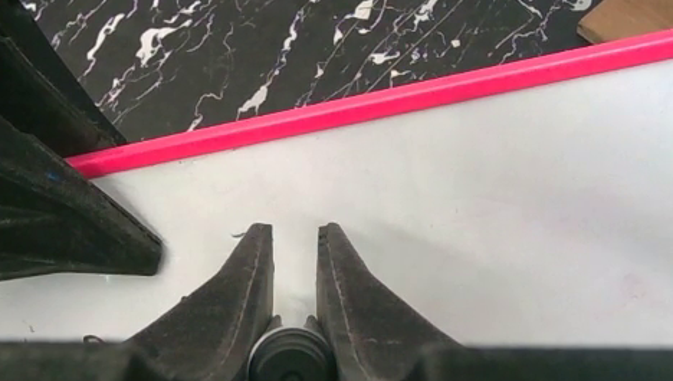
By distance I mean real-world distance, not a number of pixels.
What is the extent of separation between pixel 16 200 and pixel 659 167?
169 mm

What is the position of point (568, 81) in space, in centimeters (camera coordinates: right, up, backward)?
(5.8, 2.7, -15.8)

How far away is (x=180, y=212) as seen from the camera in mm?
180

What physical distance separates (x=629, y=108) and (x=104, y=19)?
505 mm

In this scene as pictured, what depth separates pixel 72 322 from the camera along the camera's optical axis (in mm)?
206

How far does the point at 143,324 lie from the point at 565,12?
1.201 ft

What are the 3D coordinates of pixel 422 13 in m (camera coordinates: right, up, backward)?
(0.064, 0.134, -0.467)

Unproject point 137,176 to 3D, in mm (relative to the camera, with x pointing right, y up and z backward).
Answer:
(-57, 4, -175)

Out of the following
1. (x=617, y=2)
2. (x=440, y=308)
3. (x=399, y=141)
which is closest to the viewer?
(x=399, y=141)

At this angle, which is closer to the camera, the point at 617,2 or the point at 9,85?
the point at 9,85

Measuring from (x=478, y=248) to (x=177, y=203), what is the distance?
0.087 m

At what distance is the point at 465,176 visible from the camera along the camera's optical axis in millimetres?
171

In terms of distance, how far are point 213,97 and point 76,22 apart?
181 millimetres

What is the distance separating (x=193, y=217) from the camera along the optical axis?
0.595 ft

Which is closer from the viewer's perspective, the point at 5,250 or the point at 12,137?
the point at 12,137

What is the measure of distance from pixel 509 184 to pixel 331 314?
0.298 feet

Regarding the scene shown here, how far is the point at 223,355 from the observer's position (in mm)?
75

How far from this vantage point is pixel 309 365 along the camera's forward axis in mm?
100

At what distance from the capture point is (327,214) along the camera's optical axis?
179 millimetres

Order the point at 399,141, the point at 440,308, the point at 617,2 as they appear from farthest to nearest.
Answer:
the point at 617,2, the point at 440,308, the point at 399,141

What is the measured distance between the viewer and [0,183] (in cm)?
15.2

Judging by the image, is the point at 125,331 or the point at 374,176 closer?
the point at 374,176

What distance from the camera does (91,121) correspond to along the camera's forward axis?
174 millimetres
